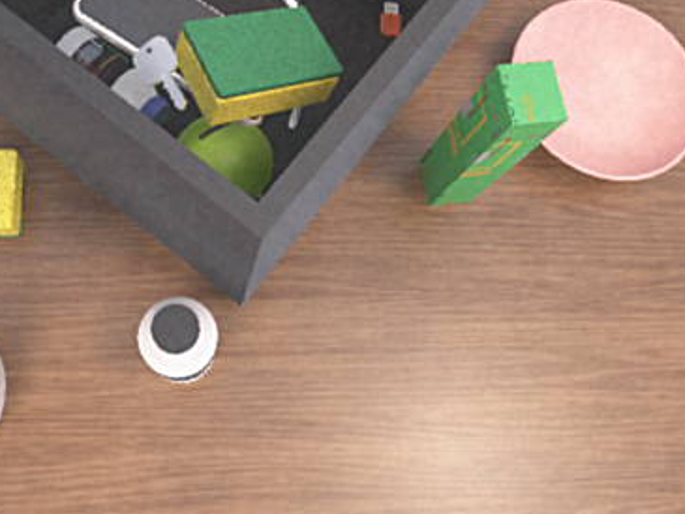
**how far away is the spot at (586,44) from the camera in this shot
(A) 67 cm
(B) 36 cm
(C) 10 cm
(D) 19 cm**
A

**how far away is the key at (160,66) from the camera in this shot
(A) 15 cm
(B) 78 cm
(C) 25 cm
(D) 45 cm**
D

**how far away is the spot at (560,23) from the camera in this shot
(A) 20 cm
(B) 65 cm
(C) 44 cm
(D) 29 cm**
B

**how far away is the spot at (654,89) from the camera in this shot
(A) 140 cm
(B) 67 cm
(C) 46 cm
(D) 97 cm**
B

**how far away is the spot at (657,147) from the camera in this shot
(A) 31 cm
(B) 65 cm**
B

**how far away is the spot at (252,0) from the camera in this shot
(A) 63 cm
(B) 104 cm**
A

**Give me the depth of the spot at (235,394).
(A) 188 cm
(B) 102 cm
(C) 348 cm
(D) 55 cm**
D

